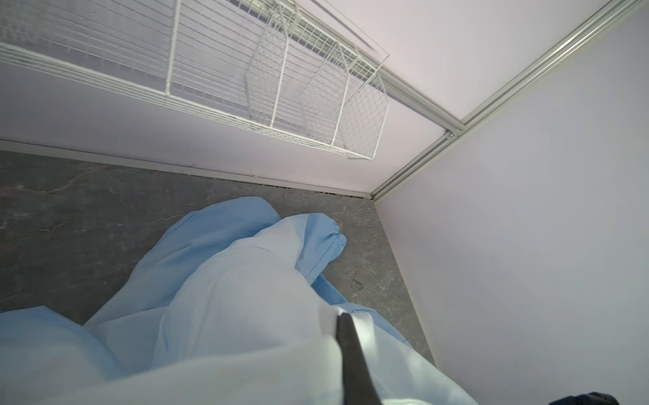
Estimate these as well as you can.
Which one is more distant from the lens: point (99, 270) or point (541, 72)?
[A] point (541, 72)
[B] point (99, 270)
A
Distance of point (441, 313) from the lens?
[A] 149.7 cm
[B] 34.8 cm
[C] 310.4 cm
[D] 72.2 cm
D
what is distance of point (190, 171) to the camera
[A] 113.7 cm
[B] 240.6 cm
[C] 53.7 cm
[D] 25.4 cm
C
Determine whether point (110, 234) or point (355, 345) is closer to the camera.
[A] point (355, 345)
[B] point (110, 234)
A
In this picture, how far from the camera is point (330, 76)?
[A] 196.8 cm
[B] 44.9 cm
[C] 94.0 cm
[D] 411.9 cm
B
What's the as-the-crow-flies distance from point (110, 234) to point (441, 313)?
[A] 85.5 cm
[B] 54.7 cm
A
